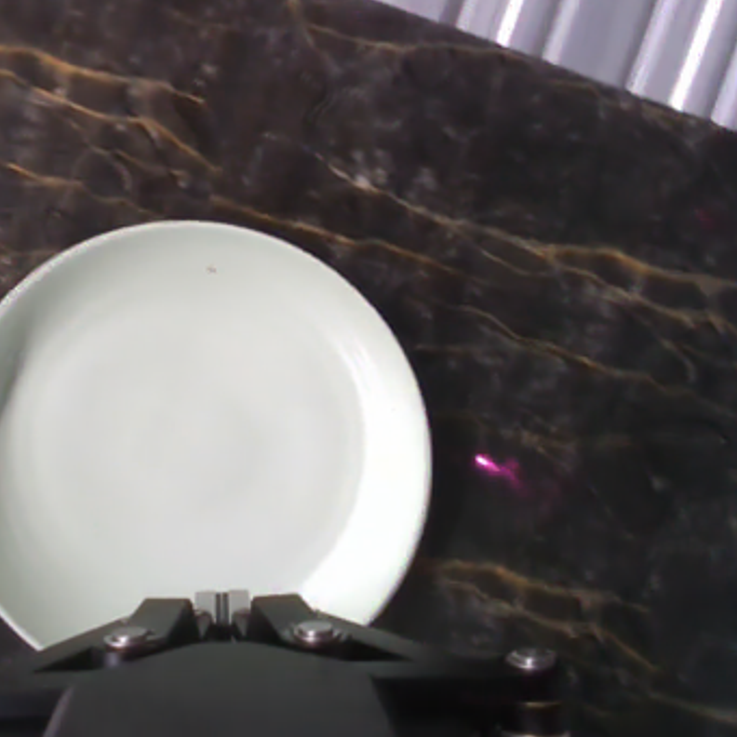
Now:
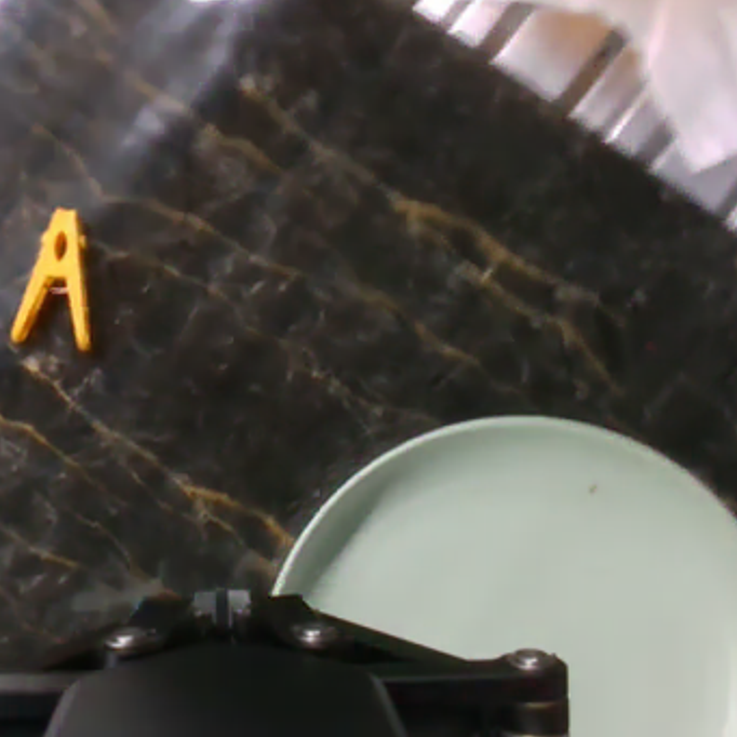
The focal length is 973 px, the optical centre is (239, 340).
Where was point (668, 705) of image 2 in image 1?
[336, 425]
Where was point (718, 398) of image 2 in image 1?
[309, 142]
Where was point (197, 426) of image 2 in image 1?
out of view
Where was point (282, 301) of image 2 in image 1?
out of view
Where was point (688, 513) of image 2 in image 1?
[300, 260]
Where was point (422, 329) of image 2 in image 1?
[18, 169]
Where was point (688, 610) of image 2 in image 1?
[330, 342]
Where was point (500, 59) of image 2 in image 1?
out of view
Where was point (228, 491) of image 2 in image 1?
out of view
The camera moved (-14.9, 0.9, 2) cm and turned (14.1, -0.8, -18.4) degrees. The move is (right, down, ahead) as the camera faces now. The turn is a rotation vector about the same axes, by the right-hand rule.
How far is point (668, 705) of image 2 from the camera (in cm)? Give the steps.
Match in image 1: (336, 425)
Lens distortion: small
Without the rotation = (336, 425) rotated by (-14.1, 0.8, 18.4) degrees = (282, 704)
Shift in x = 282 - 668 = -386 px
Pixels from centre = 282 - 239 = 43 px
Depth = (focal length × move right - pixels from centre × move ahead) / shift = (973 × (-14.9) - 43 × 2) / (-386) = (-14497.7 - 86) / (-386) = -14583.7 / (-386) = 37.8 cm
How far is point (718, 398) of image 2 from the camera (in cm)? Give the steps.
Match in image 1: (309, 142)
Lens distortion: small
Without the rotation = (309, 142) rotated by (-14.1, 0.8, 18.4) degrees = (341, 414)
Shift in x = 341 - 718 = -377 px
Pixels from centre = 341 - 239 = 102 px
Depth = (focal length × move right - pixels from centre × move ahead) / shift = (973 × (-14.9) - 102 × 2) / (-377) = (-14497.7 - 204) / (-377) = -14701.7 / (-377) = 39.0 cm
